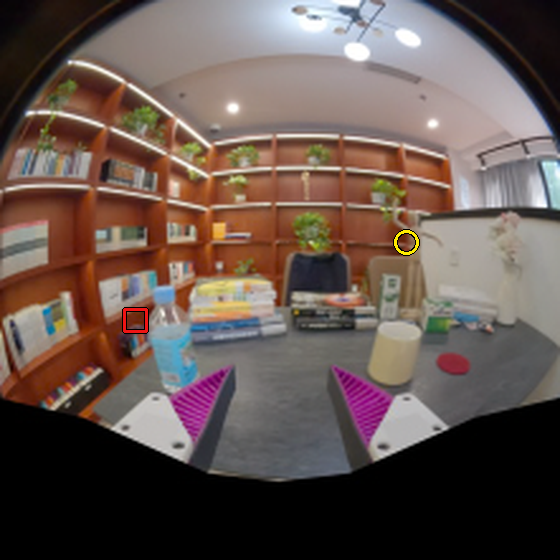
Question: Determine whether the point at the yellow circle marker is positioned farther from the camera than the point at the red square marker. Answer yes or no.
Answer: yes

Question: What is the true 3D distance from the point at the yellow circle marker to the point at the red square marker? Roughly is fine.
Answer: Straight line: 308 cm.

